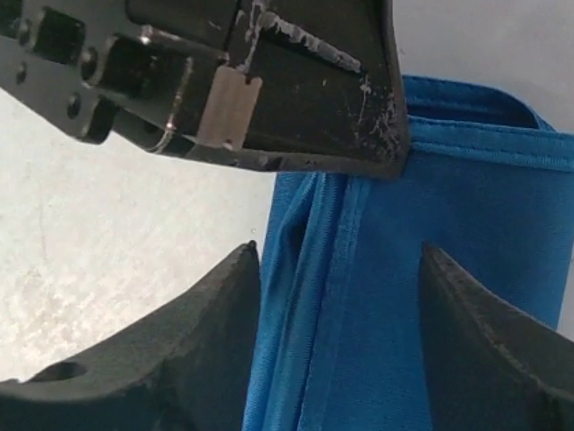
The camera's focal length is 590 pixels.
Say the depth of the spot at pixel column 292, row 336. Measure in inches. Round it.

The depth is 6in.

How far is the spot at pixel column 348, row 343 from the spot at pixel column 573, row 277? Measure in inches. Round it.

Somewhere around 3in.

What is the distance between the spot at pixel column 180, row 415 and the spot at pixel column 303, row 396, measured point to point? Measure in inches. Round it.

The distance is about 3in.

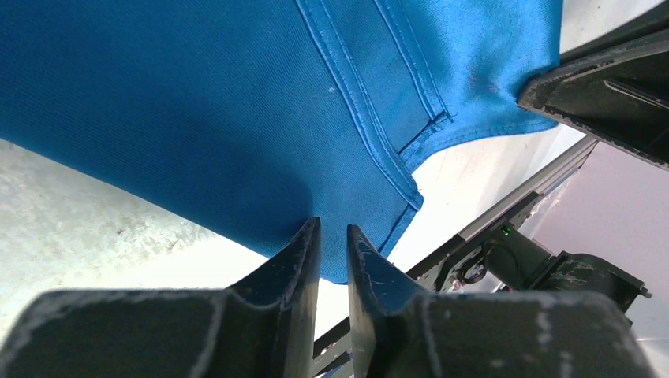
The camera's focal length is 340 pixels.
Say the depth of the spot at pixel column 514, row 70. Measure in inches. Round it.

The depth is 6in.

How far is the spot at pixel column 214, row 281 from the spot at pixel column 312, row 104? Measure in inches. Round it.

Somewhere around 3in.

What is the distance between the spot at pixel column 366, row 200 and the spot at pixel column 464, row 223, measured point to point? Measure in inches. Round it.

The distance is about 8in.

